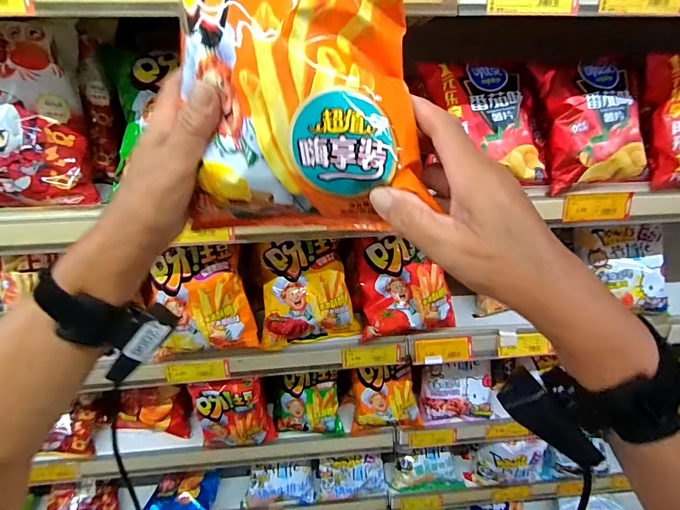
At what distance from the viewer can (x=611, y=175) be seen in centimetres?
52.0

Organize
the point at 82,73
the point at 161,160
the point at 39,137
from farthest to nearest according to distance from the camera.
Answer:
1. the point at 82,73
2. the point at 39,137
3. the point at 161,160

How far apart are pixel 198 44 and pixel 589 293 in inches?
11.22

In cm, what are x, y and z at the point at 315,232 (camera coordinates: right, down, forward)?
(-3.4, -3.1, 52.3)

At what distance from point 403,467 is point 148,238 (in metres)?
0.83

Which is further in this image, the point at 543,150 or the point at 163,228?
the point at 543,150

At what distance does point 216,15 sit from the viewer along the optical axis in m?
0.23

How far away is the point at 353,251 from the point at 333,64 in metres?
0.43

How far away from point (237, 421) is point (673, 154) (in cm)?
79.0

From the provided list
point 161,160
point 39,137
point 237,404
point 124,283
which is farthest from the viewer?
point 237,404

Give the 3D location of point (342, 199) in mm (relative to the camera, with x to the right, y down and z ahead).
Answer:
(2, -38, 256)

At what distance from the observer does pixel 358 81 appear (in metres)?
0.23

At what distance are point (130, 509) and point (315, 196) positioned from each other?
972mm

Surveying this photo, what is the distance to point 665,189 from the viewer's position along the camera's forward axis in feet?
1.74

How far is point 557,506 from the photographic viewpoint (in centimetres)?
100.1

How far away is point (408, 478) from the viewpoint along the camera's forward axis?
866mm

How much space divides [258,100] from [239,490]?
92.4 centimetres

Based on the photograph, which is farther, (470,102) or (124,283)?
(470,102)

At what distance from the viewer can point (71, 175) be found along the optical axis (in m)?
0.47

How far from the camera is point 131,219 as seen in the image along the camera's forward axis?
266mm

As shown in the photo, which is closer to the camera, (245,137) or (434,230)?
(434,230)

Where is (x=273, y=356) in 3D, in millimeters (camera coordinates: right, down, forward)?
(-107, 164, 606)

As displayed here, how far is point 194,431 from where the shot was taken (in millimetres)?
746
